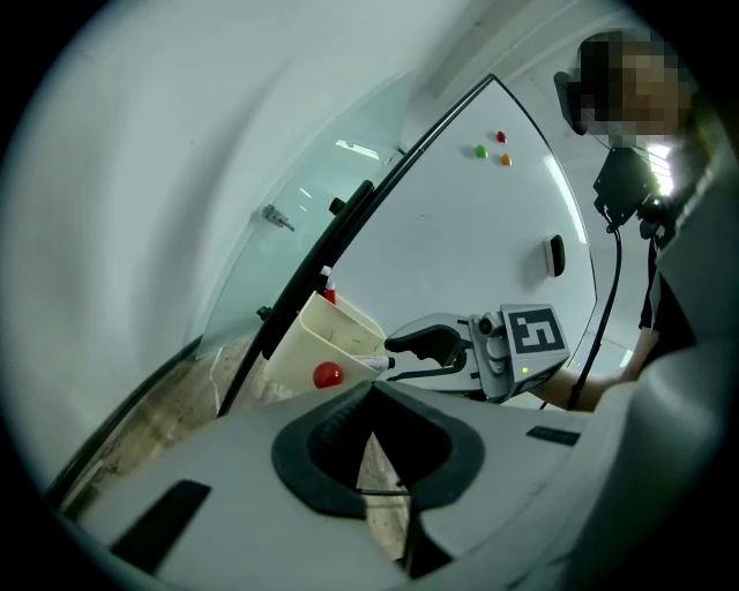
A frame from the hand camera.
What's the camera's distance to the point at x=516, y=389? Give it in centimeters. 13.4 cm
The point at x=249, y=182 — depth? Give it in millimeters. 531 mm
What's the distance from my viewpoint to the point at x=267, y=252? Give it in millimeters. 873 mm
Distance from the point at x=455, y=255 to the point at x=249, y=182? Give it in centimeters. 75.9 cm
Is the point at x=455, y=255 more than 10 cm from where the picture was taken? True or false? true
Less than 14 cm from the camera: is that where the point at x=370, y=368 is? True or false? false
